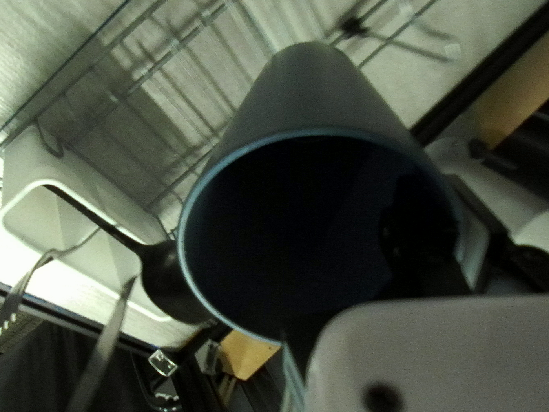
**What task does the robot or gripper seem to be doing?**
It seems to be handling a dark cup at a wire dish rack.

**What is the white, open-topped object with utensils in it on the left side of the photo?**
A utensil holder

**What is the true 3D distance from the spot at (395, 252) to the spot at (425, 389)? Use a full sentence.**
The distance of the spot at (395, 252) from the spot at (425, 389) is about 6.8 centimeters.

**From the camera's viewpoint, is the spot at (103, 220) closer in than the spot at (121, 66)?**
Yes

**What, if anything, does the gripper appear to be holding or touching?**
It appears to be holding a dark cup-like container by its rim.

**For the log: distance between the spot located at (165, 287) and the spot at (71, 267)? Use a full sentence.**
The real-world distance between the spot located at (165, 287) and the spot at (71, 267) is approximately 6.6 centimeters.

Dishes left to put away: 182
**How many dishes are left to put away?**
There are 182 dishes left to put away.

